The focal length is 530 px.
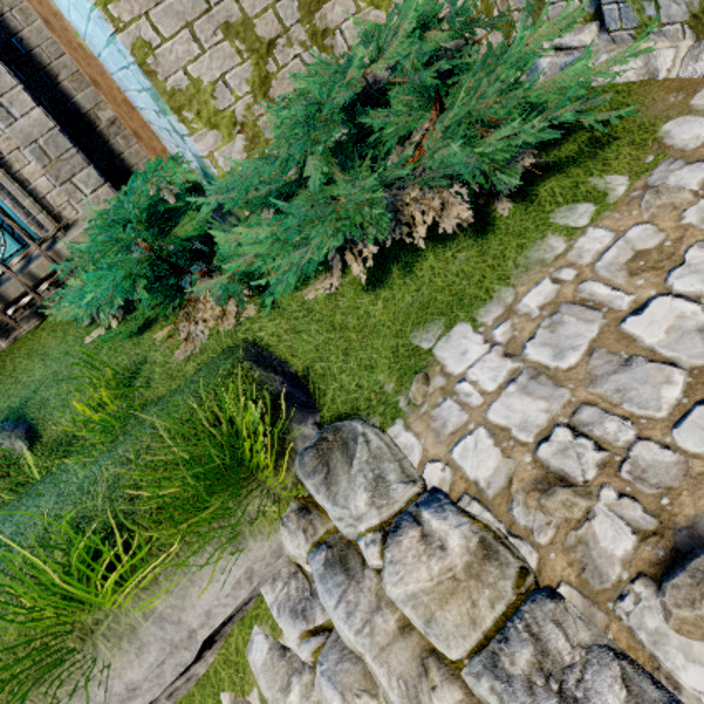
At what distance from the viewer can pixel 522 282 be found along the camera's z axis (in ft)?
9.94

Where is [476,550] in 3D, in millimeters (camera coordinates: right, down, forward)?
(535, 845, 2325)

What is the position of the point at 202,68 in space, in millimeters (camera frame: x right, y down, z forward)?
(-1068, -2041, 3699)

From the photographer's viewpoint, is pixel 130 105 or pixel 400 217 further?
pixel 130 105

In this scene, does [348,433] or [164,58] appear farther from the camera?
[164,58]

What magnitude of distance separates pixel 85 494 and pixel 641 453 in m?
3.31

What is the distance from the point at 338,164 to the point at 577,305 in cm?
171

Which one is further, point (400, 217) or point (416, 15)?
point (416, 15)

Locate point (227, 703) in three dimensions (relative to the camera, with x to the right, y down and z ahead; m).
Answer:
(-0.75, 2.11, 3.34)

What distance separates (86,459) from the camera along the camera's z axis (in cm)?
385

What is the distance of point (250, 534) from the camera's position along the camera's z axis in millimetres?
3207

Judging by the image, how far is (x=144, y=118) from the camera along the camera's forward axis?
231 inches

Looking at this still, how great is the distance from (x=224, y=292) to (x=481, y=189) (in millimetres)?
2099

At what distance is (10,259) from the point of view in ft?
20.8

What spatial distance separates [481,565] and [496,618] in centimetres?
21

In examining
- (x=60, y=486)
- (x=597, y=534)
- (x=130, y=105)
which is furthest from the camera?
(x=130, y=105)

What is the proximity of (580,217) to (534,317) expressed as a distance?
28.2 inches

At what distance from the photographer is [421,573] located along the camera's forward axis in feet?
7.81

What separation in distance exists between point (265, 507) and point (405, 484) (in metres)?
0.97

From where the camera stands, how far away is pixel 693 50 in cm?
325

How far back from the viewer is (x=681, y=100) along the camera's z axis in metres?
3.15

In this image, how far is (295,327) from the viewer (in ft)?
13.3

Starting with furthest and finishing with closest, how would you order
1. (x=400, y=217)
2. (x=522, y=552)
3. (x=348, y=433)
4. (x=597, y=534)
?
(x=348, y=433), (x=400, y=217), (x=522, y=552), (x=597, y=534)
